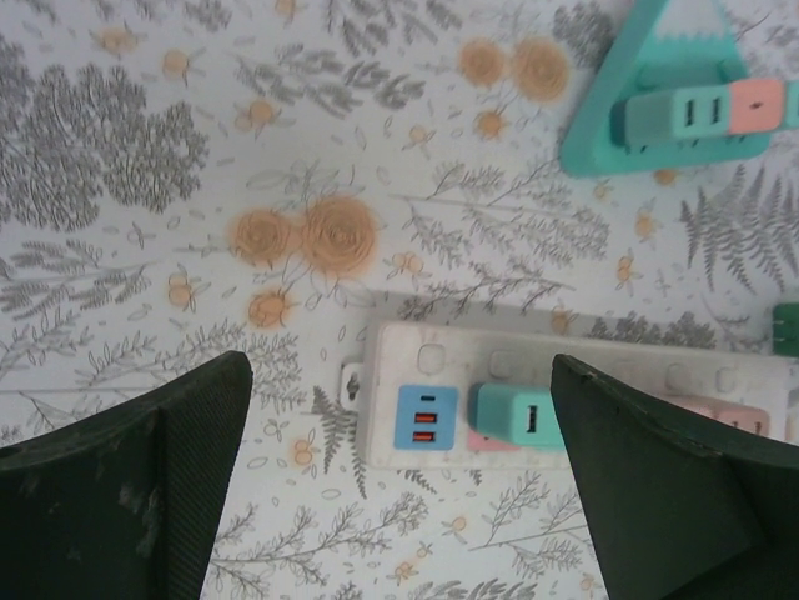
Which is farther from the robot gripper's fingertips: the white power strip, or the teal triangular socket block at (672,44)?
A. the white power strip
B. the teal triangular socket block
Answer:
B
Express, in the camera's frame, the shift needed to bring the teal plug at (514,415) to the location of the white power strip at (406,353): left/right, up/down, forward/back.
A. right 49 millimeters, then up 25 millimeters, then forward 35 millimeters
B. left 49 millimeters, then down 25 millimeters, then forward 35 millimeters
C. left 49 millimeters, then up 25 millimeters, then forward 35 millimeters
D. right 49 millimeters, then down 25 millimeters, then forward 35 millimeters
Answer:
C
